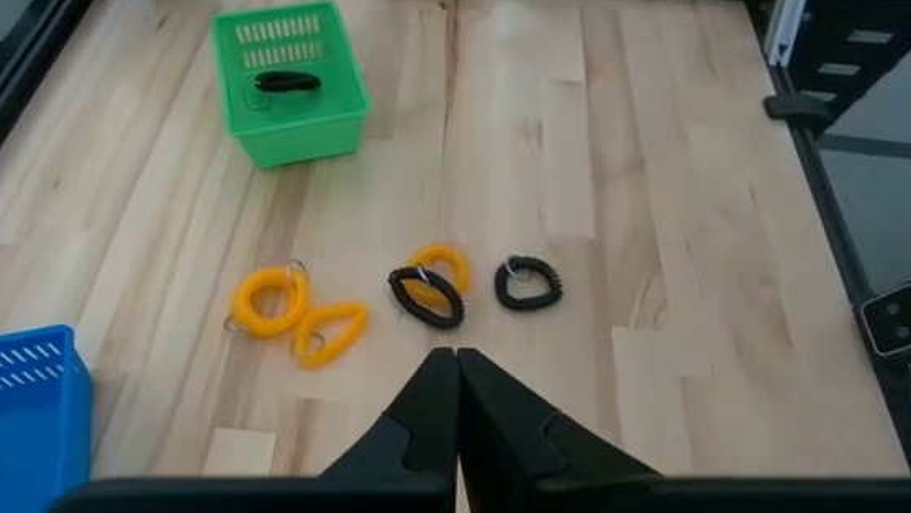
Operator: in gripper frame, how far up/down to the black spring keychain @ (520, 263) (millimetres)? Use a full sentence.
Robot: In the gripper's own frame, the vertical correction needed to align with the black spring keychain @ (520, 263) is 72 millimetres down.
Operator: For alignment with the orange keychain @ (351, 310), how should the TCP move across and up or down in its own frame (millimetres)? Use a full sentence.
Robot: The in-plane displacement from the gripper axis to the orange keychain @ (351, 310) amounts to 54 millimetres to the left and 97 millimetres down.
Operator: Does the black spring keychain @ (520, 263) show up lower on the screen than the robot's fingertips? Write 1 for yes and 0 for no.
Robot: 0.
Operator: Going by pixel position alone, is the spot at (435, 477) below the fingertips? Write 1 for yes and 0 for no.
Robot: 1.
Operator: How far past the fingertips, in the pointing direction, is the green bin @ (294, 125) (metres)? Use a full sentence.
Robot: Along the gripper's pointing direction, the green bin @ (294, 125) lies ahead of the fingertips by 0.338 metres.
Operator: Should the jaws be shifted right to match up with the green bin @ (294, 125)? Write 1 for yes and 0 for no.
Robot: 0
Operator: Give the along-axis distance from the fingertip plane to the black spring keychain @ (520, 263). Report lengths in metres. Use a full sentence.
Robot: The approach depth from the fingertips to the black spring keychain @ (520, 263) is about 0.303 metres.
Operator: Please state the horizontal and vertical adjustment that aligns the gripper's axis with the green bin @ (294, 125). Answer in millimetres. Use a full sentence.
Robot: The alignment correction needed for the green bin @ (294, 125) in gripper coordinates is 102 millimetres to the left and 30 millimetres up.
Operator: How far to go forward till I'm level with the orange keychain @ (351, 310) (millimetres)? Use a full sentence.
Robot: In the gripper's forward direction, the gap from the tips to the orange keychain @ (351, 310) measures 265 millimetres.
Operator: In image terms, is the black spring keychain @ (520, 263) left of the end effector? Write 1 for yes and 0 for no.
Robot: 0
